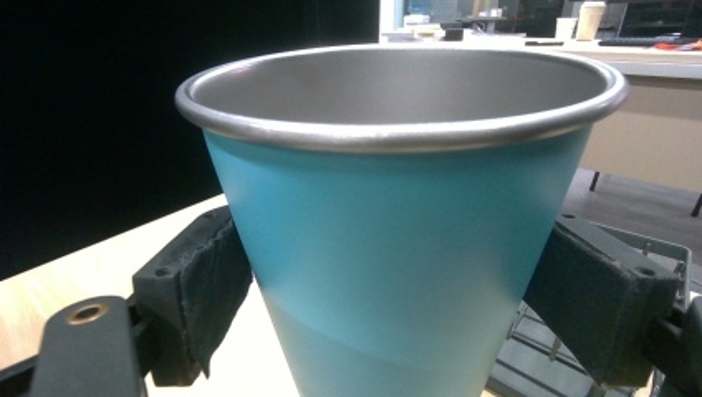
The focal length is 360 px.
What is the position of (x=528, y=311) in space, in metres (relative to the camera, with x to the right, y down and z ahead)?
(0.139, 0.088, 0.278)

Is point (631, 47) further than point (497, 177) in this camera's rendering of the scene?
Yes

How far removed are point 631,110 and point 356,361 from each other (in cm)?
156.4

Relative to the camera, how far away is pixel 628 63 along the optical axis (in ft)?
3.786

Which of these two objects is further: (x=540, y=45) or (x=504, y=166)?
(x=540, y=45)

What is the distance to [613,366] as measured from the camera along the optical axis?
0.068 metres

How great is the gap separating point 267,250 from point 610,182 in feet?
7.936

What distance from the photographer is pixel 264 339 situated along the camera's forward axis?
302mm

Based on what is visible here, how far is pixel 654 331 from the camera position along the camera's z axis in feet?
0.209

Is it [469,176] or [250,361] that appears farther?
[250,361]

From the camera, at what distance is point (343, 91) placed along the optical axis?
12.7 centimetres

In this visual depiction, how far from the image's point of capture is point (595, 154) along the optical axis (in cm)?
137.1

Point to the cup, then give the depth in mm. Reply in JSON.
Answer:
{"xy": [398, 240], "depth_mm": 52}

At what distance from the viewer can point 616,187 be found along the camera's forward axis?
193.4 cm

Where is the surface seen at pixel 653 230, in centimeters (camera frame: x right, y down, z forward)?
(132.1, 14.2, 155.7)

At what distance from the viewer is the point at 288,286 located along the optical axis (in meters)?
0.066

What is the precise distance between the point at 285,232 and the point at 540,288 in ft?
0.212

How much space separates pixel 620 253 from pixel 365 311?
0.167 ft
